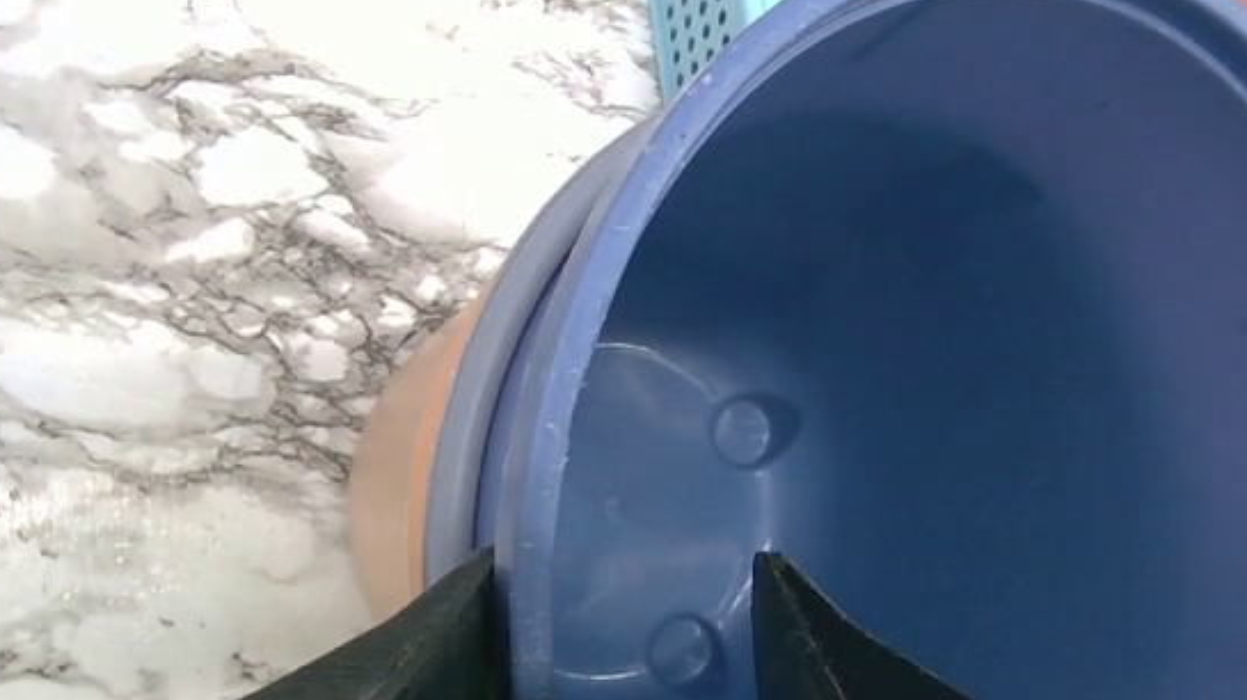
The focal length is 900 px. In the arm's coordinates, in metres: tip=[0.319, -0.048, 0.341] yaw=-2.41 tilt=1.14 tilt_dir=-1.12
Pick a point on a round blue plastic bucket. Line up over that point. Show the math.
Round blue plastic bucket: at (975, 303)
Going straight down, the gripper lands at: (309, 607)
Error right in the picture ≈ 0.141 m
Error up in the picture ≈ 0.088 m
Picture right, in the arm's axes = (cos(yaw), sin(yaw)) = (cos(-2.41), sin(-2.41)) = (-0.744, -0.668)
Picture up, in the arm's axes = (-sin(yaw), cos(yaw)) = (0.668, -0.744)
Move = error right × picture right + error up × picture up = 0.141 × (-0.744, -0.668) + 0.088 × (0.668, -0.744) = (-0.046, -0.160) m
Target = tip + move = (0.319, -0.048) + (-0.046, -0.160) = (0.273, -0.208) m
Length of the move = √((-0.046)² + (-0.160)²) = 0.166 m
Lined up already (within 0.02 m)? 0.166 ≥ 0.02, so no
